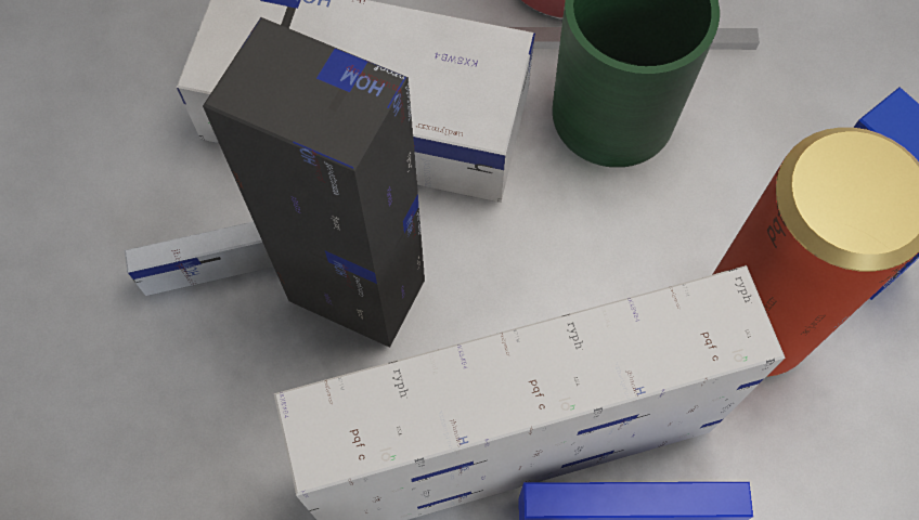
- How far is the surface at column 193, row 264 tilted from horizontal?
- 90°
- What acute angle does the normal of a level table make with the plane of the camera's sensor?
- 68°
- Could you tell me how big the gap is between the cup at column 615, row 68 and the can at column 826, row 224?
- 0.064 m
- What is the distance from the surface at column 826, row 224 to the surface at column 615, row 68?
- 0.118 m
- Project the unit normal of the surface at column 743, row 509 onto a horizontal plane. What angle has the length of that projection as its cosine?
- 87°
